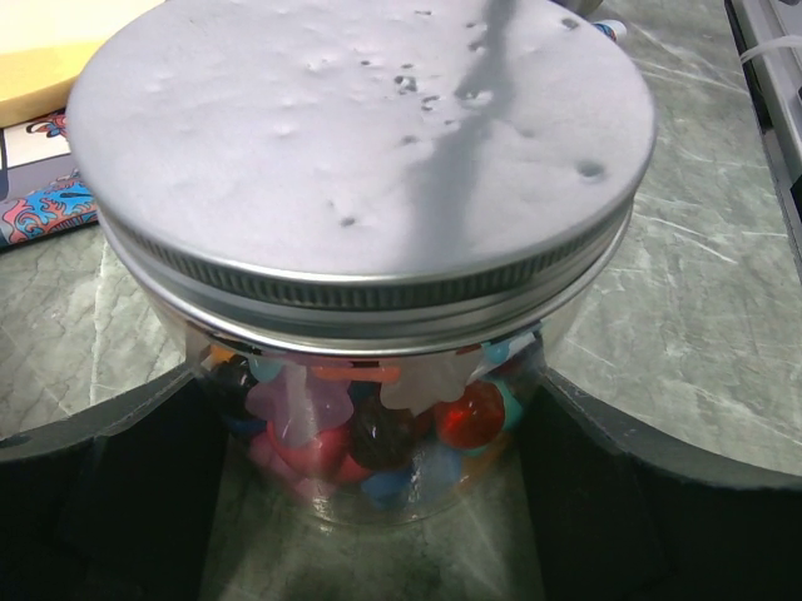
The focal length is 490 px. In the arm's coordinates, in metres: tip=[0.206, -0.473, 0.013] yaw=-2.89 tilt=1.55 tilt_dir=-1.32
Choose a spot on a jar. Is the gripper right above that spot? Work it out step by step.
Jar: at (366, 200)
Spot straight below the gripper: (379, 361)
Gap right in the picture ≈ 0.000 m
Gap up in the picture ≈ -0.036 m, after correcting for the viewing angle (in raw pixels, the point is above the landing spot)
Picture right, in the arm's axes = (cos(yaw), sin(yaw)) = (cos(-2.89), sin(-2.89)) = (-0.969, -0.249)
Picture up, in the arm's axes = (-sin(yaw), cos(yaw)) = (0.249, -0.969)
Move = gap right * picture right + gap up * picture up = 0.000 * (-0.969, -0.249) + (-0.036) * (0.249, -0.969) = (-0.009, 0.035) m
Target = tip + move = (0.206, -0.473) + (-0.009, 0.035) = (0.197, -0.438) m
Length of the move = sqrt((-0.009)^2 + 0.035^2) = 0.036 m
Lined up (within 0.02 m)? 0.036 >= 0.02, so no
